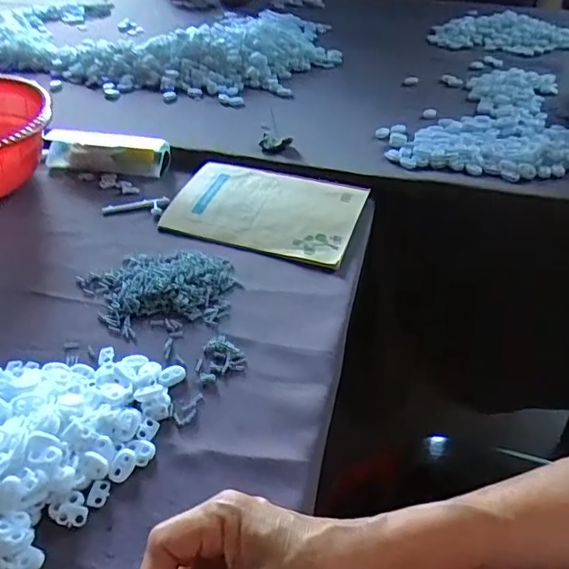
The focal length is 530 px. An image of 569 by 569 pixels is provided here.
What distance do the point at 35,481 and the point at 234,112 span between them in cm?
60.0

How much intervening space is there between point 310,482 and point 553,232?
1.470 feet

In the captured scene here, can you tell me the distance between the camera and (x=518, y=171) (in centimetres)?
64.9

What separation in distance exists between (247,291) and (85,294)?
155mm

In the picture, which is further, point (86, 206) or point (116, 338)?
point (86, 206)

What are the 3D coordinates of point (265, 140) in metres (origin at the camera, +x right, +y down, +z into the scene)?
(-0.025, -0.190, 0.705)

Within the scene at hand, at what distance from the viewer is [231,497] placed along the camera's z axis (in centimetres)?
28.9

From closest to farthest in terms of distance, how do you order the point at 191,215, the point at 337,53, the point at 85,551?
1. the point at 85,551
2. the point at 191,215
3. the point at 337,53

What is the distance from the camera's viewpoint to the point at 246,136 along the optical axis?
0.730 meters

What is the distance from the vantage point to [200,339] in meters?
0.471

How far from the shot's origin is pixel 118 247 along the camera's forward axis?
57.2 centimetres

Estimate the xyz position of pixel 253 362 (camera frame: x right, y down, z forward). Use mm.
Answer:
(-26, 66, 451)

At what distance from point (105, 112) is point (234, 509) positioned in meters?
0.702

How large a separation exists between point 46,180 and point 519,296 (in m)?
0.639

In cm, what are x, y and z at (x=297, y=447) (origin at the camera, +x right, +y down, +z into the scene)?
(0.9, 11.9, 39.0)

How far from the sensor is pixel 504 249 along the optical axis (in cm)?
67.1

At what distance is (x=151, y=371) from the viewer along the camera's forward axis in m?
0.435

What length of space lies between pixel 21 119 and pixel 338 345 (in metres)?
0.533

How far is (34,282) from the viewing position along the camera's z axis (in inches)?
20.95

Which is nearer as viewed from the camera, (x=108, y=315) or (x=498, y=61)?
(x=108, y=315)

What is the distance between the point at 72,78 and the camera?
89.7cm

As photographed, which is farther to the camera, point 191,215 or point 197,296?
point 191,215

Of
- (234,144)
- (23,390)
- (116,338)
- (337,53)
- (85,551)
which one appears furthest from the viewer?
(337,53)
